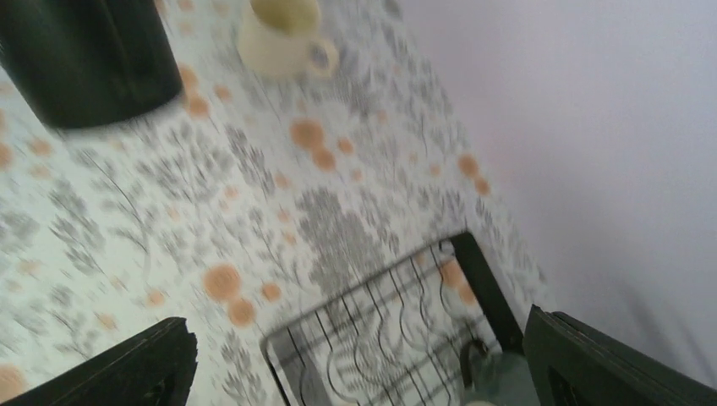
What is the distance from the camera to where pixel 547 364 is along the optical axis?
0.092 meters

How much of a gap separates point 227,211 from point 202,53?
0.214 metres

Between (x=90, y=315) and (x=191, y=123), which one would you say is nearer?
(x=90, y=315)

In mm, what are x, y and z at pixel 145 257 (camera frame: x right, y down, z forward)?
(-230, 55, 387)

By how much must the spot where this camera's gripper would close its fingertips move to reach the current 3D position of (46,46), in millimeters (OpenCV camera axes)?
(-150, -109, 74)

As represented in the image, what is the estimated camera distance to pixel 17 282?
1.124ft

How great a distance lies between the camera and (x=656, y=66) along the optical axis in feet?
1.189

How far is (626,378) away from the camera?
2.51 inches

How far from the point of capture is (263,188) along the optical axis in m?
0.454

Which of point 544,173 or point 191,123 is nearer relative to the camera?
point 191,123

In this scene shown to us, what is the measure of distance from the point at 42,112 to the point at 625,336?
26.31 inches

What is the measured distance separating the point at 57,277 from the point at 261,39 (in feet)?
1.097

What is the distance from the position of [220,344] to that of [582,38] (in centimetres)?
52.9

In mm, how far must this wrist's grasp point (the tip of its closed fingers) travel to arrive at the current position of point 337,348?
367

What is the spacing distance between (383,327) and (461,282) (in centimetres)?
13.8

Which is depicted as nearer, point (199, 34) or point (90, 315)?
point (90, 315)

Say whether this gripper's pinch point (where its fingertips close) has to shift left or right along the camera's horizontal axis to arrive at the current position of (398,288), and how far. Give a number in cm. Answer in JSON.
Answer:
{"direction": "right", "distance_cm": 5.0}

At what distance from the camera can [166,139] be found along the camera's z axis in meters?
0.427

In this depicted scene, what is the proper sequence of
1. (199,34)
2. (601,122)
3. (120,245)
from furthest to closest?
(199,34)
(601,122)
(120,245)

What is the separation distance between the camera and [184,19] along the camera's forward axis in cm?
47.4

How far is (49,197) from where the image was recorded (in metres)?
0.369

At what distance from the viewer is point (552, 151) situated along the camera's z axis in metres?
0.492

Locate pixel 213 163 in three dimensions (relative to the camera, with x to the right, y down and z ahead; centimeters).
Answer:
(-17.8, -5.2, 43.9)

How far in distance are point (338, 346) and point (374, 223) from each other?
0.164 meters

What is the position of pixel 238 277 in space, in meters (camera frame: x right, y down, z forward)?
(-0.140, 0.082, 0.415)

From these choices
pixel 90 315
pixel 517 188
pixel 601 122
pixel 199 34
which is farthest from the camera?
pixel 517 188

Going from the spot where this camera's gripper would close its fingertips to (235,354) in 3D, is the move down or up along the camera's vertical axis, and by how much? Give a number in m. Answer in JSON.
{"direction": "down", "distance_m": 0.128}
